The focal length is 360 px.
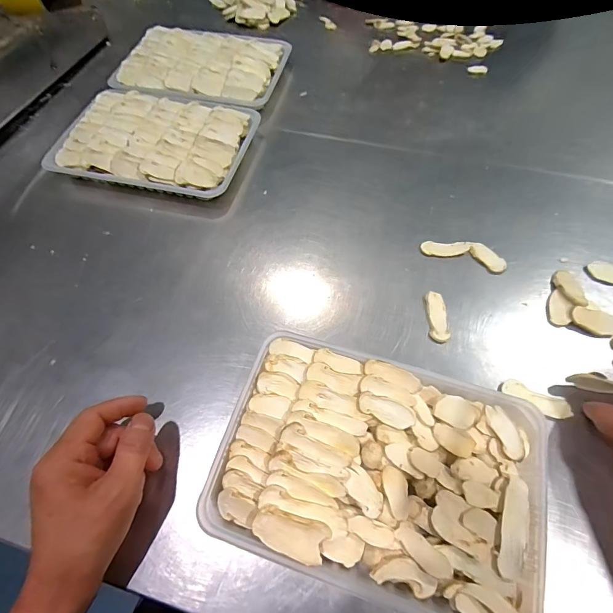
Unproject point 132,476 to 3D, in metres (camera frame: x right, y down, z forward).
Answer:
(-0.116, 0.114, 0.240)

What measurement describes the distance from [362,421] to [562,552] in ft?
0.55

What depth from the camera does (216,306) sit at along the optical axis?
0.36 meters

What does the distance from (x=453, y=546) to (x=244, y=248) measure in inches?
12.60

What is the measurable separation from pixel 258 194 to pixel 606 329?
38.1cm

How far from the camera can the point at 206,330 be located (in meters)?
0.35

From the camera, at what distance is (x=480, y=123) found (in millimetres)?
474

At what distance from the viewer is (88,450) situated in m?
0.25

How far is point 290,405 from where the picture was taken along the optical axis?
0.28 m

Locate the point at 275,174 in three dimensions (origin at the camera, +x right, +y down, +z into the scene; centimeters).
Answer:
(-3.8, -16.1, 43.9)

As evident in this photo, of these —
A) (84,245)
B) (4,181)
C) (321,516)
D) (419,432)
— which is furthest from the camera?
(4,181)

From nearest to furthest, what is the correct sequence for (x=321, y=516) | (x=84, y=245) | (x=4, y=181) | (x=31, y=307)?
(x=321, y=516), (x=31, y=307), (x=84, y=245), (x=4, y=181)

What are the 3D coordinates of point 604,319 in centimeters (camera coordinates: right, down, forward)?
(27.8, 1.2, 33.5)

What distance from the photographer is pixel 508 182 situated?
44.6 cm

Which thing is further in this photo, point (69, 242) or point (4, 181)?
point (4, 181)

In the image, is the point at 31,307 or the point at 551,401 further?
the point at 31,307

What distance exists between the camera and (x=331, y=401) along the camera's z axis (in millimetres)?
284

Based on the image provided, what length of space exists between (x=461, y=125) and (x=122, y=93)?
460 millimetres

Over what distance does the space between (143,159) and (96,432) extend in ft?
1.00

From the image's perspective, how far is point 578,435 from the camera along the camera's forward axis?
0.29 metres

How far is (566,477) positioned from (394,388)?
0.492ft

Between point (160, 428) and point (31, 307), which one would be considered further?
point (31, 307)

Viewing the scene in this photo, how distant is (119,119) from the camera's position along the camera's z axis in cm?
45.5
